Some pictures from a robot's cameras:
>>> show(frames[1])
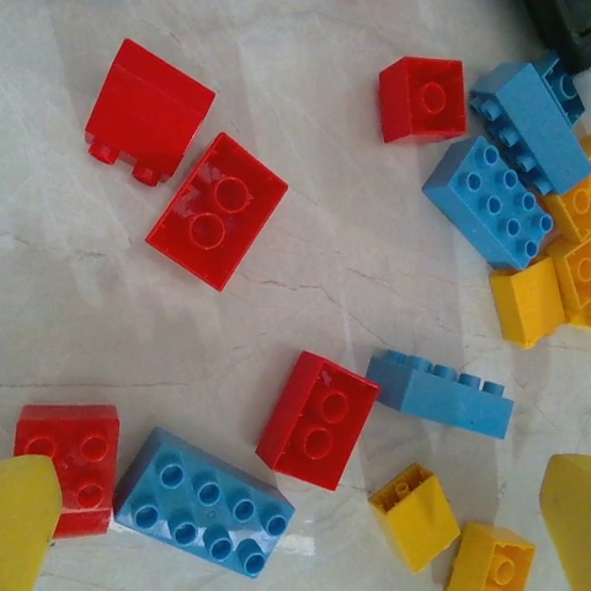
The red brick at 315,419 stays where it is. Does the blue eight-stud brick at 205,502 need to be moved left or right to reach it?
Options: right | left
right
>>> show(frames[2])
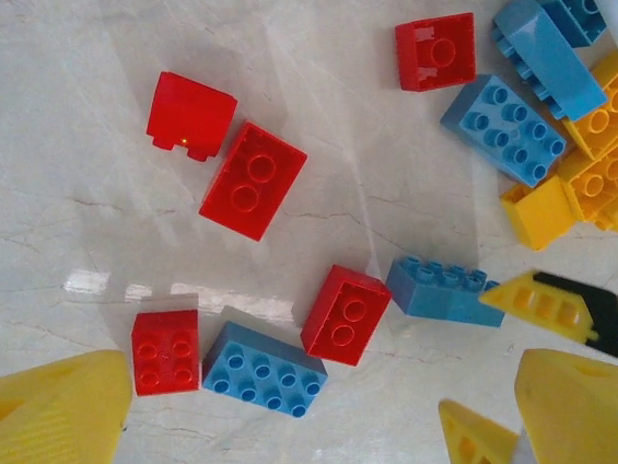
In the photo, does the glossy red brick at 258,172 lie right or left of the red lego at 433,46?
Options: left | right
left
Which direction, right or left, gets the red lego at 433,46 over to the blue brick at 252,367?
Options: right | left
left
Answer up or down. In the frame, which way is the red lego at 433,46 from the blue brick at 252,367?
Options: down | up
up
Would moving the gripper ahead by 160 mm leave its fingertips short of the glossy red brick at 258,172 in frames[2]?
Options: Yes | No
No
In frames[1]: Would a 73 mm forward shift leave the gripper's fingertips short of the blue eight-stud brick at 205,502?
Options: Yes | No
No
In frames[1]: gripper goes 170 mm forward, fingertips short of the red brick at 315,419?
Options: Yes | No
No
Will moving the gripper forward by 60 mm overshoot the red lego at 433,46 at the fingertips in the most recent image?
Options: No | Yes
No
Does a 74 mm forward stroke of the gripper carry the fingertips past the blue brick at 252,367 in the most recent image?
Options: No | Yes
No
